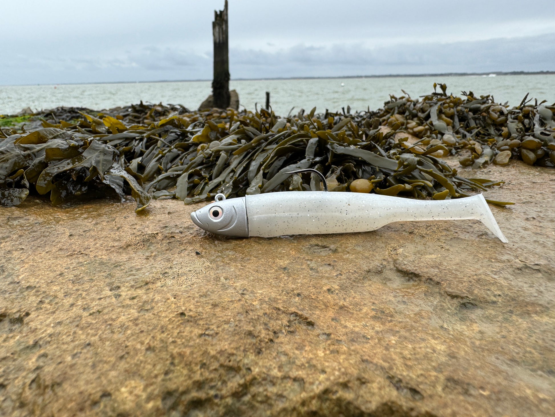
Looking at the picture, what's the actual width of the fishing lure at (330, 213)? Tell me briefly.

25 mm

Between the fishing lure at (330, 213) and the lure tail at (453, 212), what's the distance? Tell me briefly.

Around 50 mm, point to point.

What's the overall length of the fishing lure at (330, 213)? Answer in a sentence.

I'd guess 123 mm.

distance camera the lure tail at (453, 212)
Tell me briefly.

180 mm.

